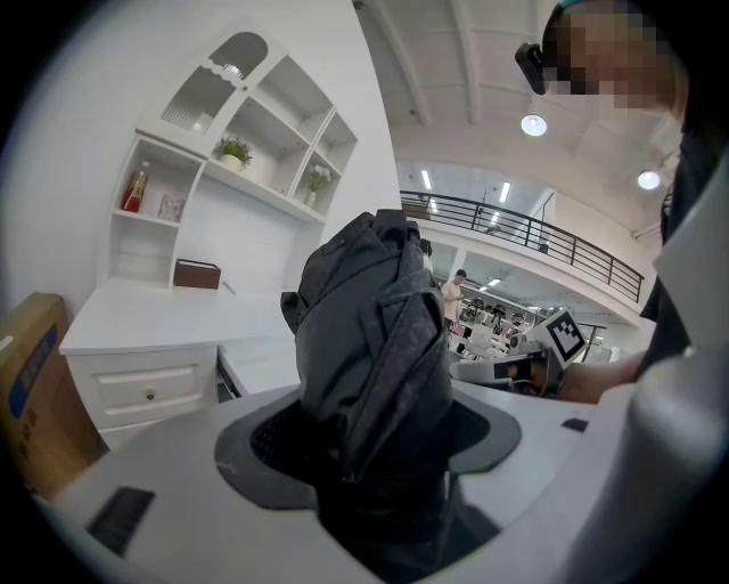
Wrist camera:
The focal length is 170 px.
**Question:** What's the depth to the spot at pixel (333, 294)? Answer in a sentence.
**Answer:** Its depth is about 3.2 inches.

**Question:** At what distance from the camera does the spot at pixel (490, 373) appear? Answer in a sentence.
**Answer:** The camera is 6.7 inches from the spot at pixel (490, 373).

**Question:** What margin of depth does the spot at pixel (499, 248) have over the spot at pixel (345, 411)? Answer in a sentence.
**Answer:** That's about 126.7 inches.

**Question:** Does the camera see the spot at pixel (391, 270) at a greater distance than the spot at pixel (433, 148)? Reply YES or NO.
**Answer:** NO

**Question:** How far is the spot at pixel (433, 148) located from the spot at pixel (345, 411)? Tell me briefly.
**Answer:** ~245.7 inches

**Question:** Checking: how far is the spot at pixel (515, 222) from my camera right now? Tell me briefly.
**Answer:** Depth: 129.6 inches.

